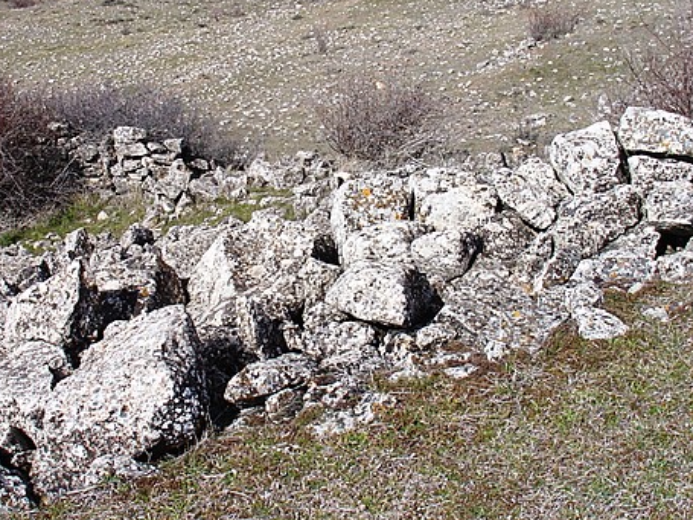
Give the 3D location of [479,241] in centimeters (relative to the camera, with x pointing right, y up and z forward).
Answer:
(101, 14, 743)

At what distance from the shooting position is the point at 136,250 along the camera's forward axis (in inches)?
310

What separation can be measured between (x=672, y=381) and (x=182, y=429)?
285cm

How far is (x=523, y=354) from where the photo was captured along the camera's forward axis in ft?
20.0

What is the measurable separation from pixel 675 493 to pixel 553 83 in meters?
10.9

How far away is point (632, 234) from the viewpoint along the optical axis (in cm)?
713

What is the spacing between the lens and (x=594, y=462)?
205 inches

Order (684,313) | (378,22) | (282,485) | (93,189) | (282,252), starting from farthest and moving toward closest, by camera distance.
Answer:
(378,22) > (93,189) > (282,252) > (684,313) > (282,485)

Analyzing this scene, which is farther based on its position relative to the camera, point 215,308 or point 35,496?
point 215,308

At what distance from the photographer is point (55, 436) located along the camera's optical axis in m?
5.70

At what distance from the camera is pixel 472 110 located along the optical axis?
47.1 feet

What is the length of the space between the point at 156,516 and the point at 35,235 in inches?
290

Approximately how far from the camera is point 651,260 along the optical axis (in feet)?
22.4

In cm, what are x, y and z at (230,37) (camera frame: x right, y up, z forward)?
(-268, 514, 2185)

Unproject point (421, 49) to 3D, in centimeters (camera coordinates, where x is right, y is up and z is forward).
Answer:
(141, 399, 1820)

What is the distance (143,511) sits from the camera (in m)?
5.17

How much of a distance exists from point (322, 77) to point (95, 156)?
5553 mm

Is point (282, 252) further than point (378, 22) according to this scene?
No

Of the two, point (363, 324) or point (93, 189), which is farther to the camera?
point (93, 189)

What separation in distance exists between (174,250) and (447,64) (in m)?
9.80

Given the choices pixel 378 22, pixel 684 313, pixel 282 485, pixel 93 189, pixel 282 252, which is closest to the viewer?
pixel 282 485

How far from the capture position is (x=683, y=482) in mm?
5007

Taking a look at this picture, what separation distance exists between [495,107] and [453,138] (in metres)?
1.54
